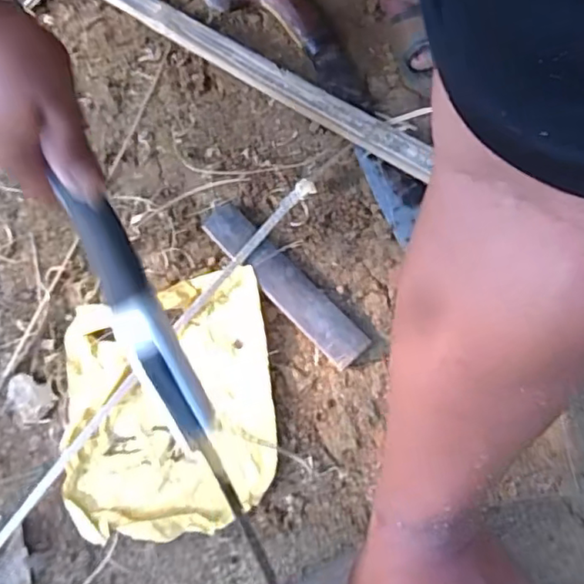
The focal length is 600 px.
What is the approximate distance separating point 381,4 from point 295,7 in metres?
0.09

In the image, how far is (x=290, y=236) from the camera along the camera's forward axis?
1.614 ft

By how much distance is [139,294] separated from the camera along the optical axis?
32.3 cm

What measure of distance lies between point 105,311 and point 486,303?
355mm

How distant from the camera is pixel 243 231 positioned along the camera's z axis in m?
0.48

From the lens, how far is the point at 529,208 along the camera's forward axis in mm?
187

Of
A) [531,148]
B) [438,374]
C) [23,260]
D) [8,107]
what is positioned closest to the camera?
[531,148]

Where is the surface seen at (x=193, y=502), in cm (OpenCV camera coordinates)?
(-7.0, 15.2, 45.7)

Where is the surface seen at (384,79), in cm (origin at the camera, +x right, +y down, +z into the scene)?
(8.5, -19.4, 52.3)

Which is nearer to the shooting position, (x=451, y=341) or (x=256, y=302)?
(x=451, y=341)

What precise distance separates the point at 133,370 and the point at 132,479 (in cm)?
8.0

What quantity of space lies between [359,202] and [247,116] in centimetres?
13.3

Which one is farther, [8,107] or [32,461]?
[32,461]

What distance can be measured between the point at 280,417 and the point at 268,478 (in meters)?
0.04

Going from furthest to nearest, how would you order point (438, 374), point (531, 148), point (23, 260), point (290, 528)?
point (23, 260)
point (290, 528)
point (438, 374)
point (531, 148)

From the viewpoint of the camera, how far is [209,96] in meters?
0.54

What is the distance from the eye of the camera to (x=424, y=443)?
271mm

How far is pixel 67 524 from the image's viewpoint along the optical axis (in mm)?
466

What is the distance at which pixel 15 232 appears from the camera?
511 mm

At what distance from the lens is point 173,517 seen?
45.2cm

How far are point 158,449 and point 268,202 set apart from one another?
0.21 m

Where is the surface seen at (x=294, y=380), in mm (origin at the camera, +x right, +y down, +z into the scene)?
(3, 67, 466)

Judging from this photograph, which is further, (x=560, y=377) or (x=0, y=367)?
(x=0, y=367)
